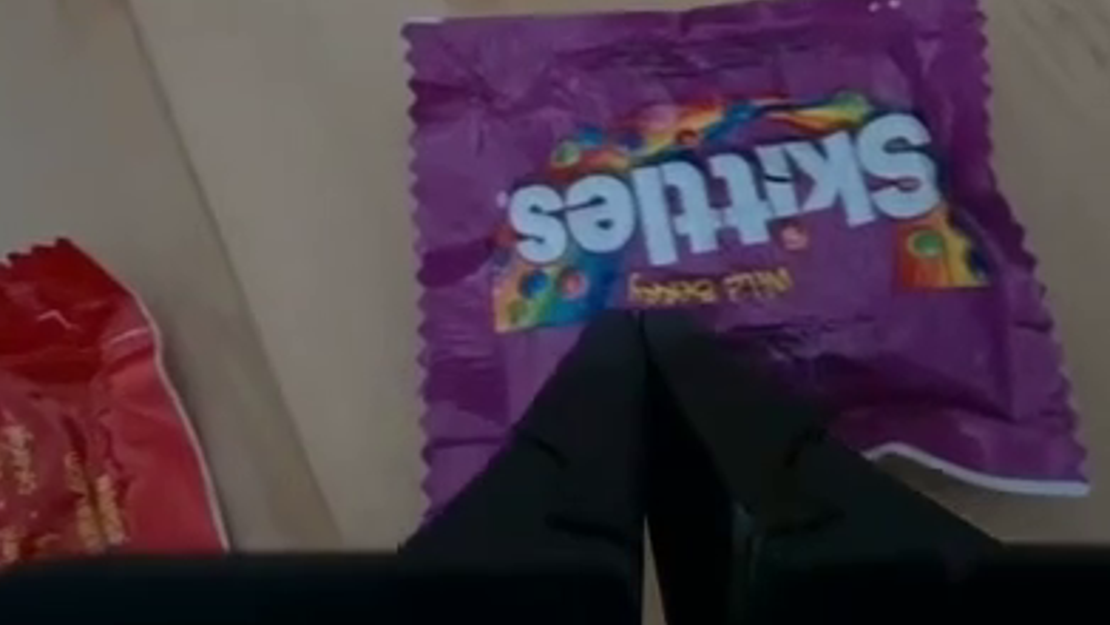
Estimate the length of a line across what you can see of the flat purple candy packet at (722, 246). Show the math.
True size ≈ 8.0 cm
Edges: (416, 259), (1023, 235)
Apparent size = √((1023 − 416)² + (259 − 235)²) = 607 px
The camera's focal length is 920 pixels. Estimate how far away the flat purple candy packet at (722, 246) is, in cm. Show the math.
Depth = focal length × true size ÷ apparent size = 920 × 8.0 ÷ 607 = 12.1 cm
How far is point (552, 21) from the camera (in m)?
0.137
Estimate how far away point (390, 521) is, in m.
0.123
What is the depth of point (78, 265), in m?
0.127
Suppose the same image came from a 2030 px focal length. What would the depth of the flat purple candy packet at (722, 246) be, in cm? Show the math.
Depth = focal length × true size ÷ apparent size = 2030 × 8.0 ÷ 607 = 26.8 cm
